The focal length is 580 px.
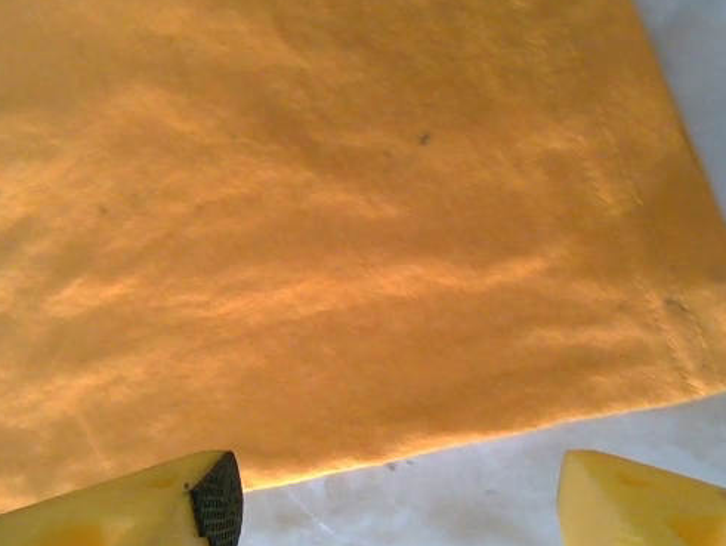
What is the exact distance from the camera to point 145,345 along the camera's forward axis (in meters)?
0.186

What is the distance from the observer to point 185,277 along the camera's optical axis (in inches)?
6.76

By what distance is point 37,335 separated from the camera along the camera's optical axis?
0.656ft

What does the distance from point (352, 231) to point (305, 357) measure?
1.62 inches

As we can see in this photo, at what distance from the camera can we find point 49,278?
190 mm

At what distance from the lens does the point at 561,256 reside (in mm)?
134

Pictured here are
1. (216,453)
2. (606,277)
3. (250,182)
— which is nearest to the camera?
(216,453)

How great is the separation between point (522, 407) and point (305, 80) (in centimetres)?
9.9

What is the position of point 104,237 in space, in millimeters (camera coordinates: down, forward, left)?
(-11, 177, 77)

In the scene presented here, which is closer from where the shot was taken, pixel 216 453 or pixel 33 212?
pixel 216 453

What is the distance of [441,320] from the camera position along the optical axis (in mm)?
150

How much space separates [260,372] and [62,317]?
72 millimetres

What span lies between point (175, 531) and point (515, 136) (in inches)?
4.01

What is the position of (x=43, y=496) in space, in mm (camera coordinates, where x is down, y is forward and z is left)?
(85, 227, 121)

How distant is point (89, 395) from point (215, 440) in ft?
0.159

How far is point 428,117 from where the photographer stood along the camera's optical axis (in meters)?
0.134

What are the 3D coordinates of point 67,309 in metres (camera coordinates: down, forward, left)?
(0.012, 0.192, 0.095)

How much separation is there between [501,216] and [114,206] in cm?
11.1

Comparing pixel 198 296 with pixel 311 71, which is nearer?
pixel 311 71

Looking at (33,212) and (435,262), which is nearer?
(435,262)

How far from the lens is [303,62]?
139 millimetres

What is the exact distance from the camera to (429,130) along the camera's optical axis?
135mm

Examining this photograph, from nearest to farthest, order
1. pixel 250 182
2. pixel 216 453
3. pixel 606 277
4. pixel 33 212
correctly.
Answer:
pixel 216 453 < pixel 606 277 < pixel 250 182 < pixel 33 212
